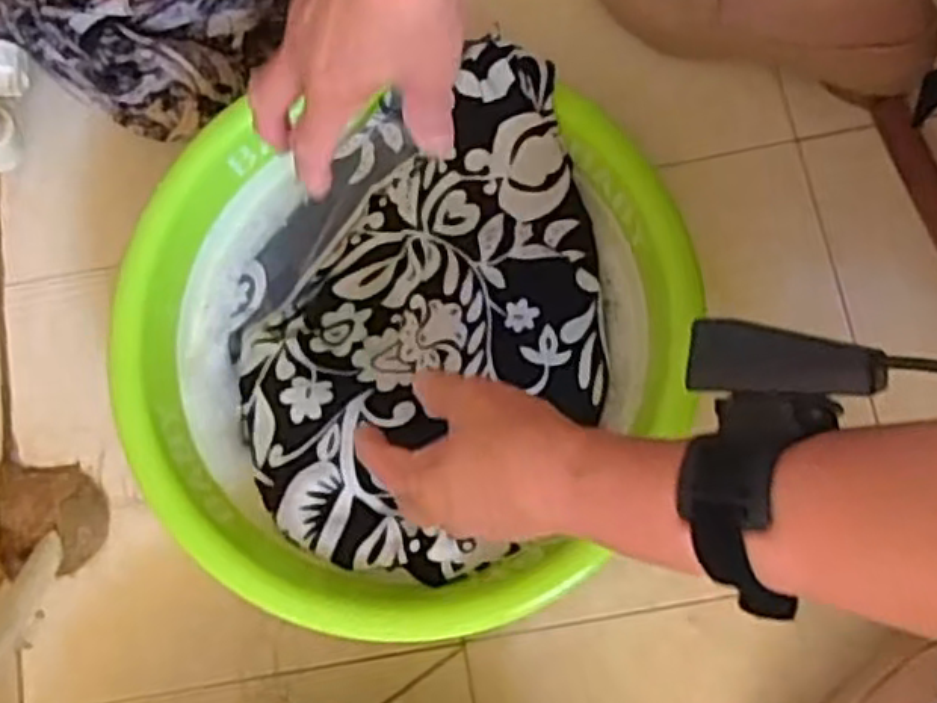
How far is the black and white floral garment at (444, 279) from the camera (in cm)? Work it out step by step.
Edge pixels: (554, 66), (291, 542)
True span ≈ 33.7 cm
Apparent span = √((554 − 291)² + (542 − 66)²) = 544 px
Focal length ≈ 960 px
Depth = focal length × true span / apparent span = 960 × 33.7 / 544 = 59.5 cm
